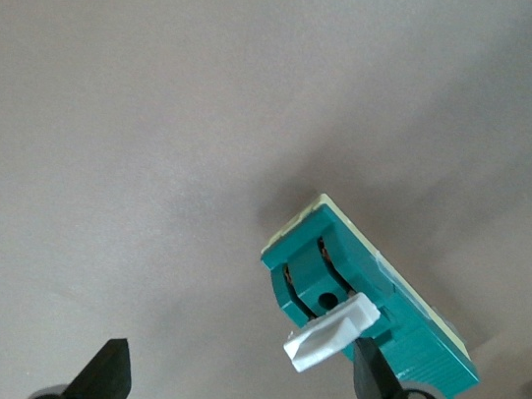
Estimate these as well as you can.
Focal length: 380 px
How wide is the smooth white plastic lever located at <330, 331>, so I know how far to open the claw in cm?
Around 1.5 cm, I'd say.
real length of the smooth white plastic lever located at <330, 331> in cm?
Around 4.3 cm, longest side.
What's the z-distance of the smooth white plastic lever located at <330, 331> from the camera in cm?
About 15.5 cm.
